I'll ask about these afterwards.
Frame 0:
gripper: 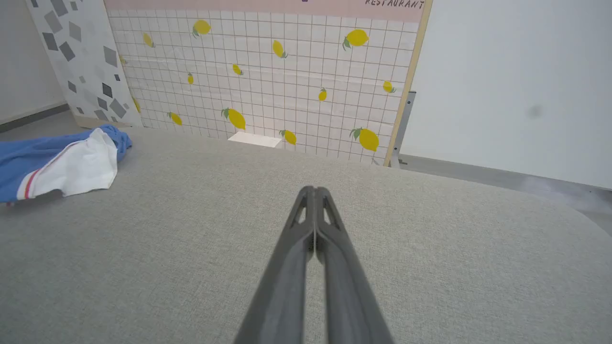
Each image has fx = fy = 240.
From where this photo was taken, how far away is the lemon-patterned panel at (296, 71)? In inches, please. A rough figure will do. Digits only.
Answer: 35
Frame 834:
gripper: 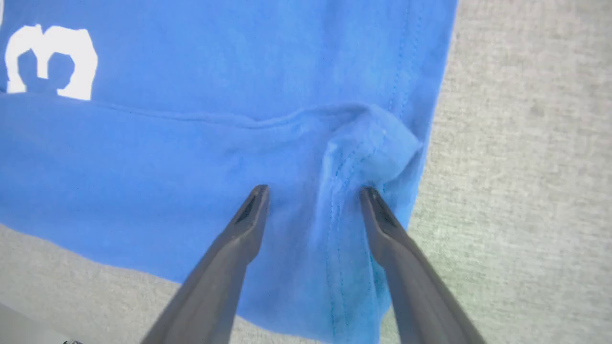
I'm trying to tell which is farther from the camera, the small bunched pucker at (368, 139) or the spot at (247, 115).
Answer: spot at (247, 115)
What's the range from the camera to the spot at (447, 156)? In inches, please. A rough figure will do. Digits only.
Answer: 4
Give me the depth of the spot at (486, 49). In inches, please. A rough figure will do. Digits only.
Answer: 4
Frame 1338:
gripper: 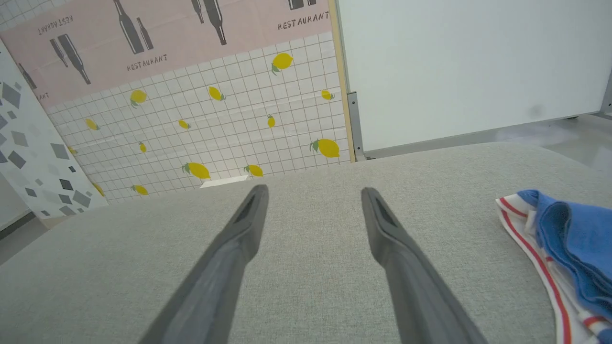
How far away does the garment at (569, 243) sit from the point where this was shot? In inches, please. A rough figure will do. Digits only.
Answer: 7
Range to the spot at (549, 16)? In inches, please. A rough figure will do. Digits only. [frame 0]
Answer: 29
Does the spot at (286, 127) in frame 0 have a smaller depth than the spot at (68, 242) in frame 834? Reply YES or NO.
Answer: NO
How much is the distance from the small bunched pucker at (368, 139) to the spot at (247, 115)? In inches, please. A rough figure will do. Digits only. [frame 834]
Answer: 2
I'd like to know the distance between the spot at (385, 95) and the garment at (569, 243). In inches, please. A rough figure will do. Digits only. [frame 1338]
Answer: 38
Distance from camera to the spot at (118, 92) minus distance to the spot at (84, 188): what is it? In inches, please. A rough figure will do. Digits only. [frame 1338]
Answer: -9
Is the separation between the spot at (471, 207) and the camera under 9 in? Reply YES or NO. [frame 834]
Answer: YES
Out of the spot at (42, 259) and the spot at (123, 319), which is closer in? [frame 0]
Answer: spot at (123, 319)
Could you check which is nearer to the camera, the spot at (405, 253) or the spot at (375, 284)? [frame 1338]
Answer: spot at (405, 253)
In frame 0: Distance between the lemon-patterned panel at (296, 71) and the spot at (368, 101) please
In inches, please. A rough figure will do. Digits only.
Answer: 11
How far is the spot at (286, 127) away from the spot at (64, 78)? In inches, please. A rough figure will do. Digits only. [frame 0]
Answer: 50
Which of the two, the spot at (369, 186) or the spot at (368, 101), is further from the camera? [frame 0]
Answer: spot at (368, 101)
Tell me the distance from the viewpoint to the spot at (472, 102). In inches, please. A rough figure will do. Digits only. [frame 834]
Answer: 4
